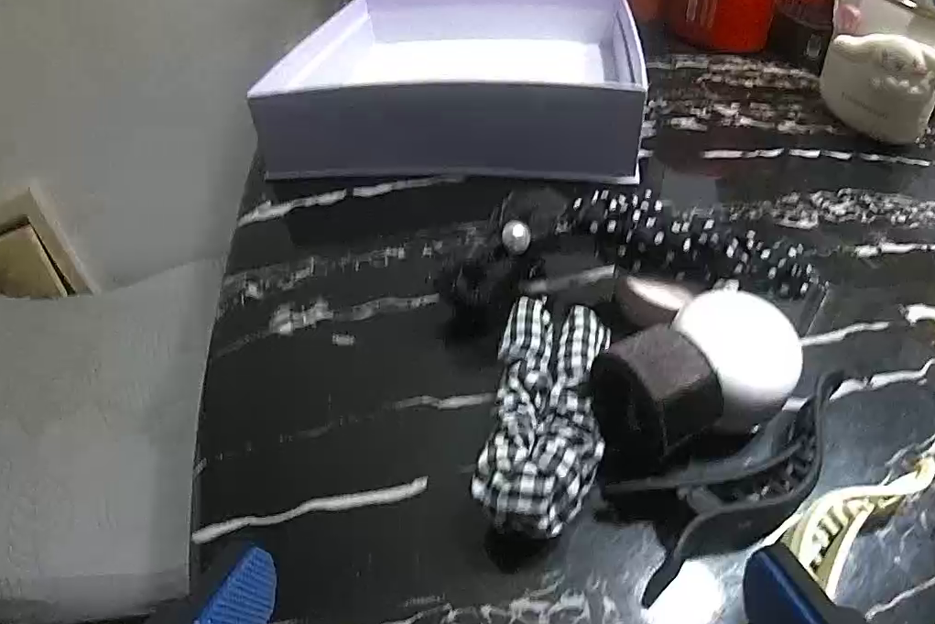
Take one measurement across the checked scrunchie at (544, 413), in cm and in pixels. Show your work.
Physical span ≈ 3.4 cm
Opposite edges: (495, 412), (599, 435)
Apparent span = √((599 − 495)² + (435 − 412)²) = 107 px
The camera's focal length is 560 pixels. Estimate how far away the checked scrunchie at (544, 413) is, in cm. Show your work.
Depth = focal length × physical span ÷ apparent span = 560 × 3.4 ÷ 107 = 17.8 cm
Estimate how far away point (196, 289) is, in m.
0.68
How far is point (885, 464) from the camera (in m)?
0.19
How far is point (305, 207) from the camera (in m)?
0.29
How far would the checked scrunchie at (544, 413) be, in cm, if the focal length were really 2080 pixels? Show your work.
Depth = focal length × physical span ÷ apparent span = 2080 × 3.4 ÷ 107 = 66.1 cm
